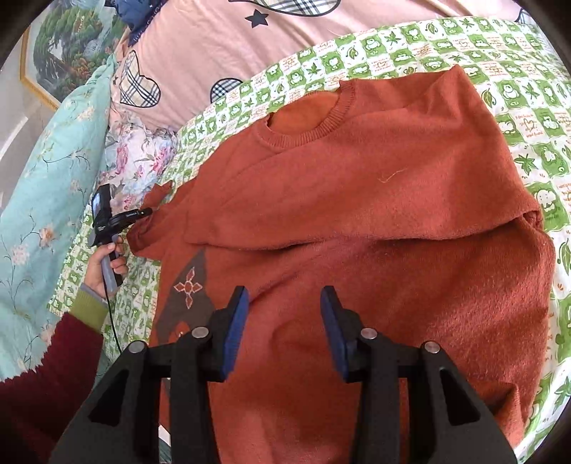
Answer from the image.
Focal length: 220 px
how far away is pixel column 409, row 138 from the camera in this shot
roughly 18.1 cm
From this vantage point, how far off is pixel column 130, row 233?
roughly 49.4 cm
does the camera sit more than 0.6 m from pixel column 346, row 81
no
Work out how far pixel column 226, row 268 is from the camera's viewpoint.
roughly 24.8 cm
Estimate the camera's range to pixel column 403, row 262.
roughly 14.6 cm
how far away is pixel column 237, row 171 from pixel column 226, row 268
roughly 15.7 cm
